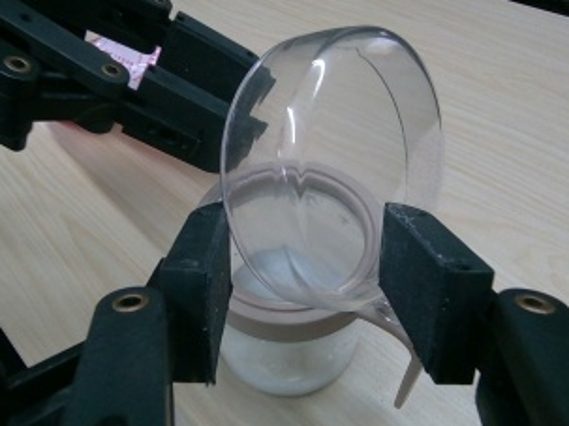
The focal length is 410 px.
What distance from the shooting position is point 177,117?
12.9 centimetres

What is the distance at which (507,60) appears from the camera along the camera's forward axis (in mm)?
406

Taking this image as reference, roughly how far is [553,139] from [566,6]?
1.898 metres

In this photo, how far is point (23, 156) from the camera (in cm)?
32.8

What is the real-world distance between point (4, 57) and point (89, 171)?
0.217 meters

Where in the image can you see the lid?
[333, 162]

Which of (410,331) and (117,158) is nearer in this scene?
(410,331)

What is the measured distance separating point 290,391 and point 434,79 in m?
0.314

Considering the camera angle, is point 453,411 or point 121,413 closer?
point 121,413

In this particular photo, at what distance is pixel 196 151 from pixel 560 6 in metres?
2.186

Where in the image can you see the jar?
(288, 349)

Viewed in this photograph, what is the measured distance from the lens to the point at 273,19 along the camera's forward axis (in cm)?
46.9

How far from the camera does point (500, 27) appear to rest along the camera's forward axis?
1.476 feet

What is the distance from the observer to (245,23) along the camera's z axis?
18.23 inches

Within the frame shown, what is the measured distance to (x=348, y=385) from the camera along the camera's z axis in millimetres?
214

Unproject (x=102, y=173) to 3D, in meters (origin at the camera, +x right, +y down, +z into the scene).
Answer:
(-0.143, -0.031, 0.314)

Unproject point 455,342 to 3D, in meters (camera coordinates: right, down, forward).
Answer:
(0.031, 0.023, 0.074)

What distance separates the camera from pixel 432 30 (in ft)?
1.464

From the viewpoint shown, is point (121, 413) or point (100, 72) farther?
point (100, 72)
